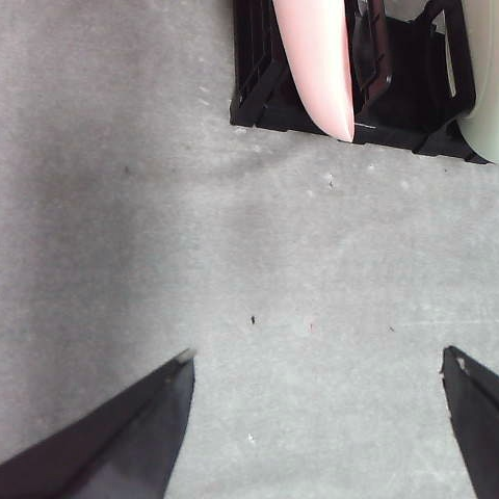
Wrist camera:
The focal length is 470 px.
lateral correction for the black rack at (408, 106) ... right
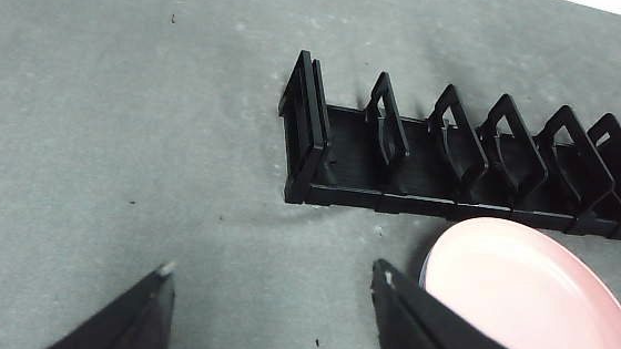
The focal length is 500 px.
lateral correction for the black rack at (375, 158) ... right
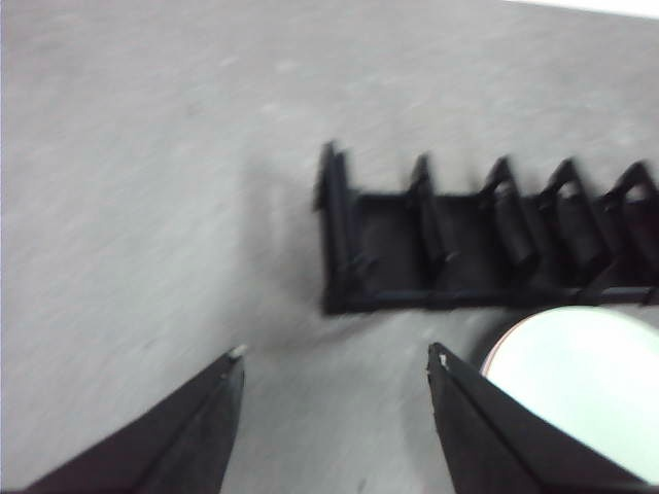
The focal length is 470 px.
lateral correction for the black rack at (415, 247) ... right
